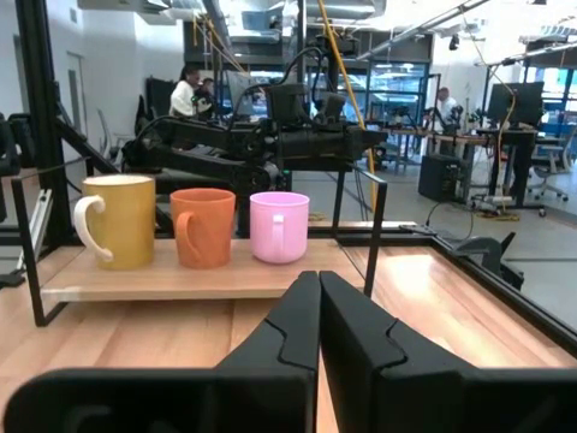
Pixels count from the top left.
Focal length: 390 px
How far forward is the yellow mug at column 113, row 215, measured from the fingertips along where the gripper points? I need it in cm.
36.7 cm
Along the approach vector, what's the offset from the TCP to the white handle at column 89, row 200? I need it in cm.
35.4 cm
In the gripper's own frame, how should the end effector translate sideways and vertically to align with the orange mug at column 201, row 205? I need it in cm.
left by 11.7 cm, down by 10.1 cm
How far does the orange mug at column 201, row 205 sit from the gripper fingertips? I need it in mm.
408 mm
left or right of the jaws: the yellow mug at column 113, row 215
left
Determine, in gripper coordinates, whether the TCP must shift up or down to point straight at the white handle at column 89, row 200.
down
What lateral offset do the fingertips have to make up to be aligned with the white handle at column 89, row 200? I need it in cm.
left by 24.8 cm
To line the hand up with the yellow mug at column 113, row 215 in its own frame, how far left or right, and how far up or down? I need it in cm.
left by 22.8 cm, down by 11.3 cm
